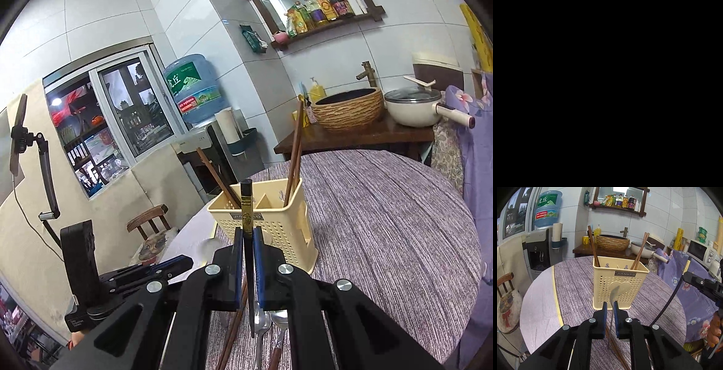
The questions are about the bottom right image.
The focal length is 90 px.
What's the depth to the black chopstick at (666,307)?
=> approx. 0.16 m
What is the distance between the camera and the metal spoon at (615,291)?
=> approx. 0.23 m
Distance, the spot at pixel (561,307) to the cream utensil holder at (621,284)?
=> approx. 0.21 m
